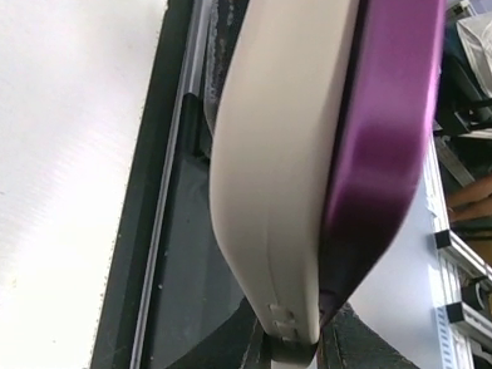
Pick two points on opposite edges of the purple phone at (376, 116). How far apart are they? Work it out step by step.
Physical size ≈ 1.0 cm
Edges: (341, 111), (430, 126)
Size in the image = √((430 - 341)² + (126 - 111)²) = 90 px
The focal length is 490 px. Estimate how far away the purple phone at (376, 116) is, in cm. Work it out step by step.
Depth = focal length × physical size / size in the image = 490 × 1.0 / 90 = 5.4 cm
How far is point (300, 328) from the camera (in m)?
0.093
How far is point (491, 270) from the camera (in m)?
0.956
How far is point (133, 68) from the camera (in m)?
0.381
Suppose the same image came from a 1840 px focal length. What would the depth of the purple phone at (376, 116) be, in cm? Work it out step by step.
Depth = focal length × physical size / size in the image = 1840 × 1.0 / 90 = 20.4 cm
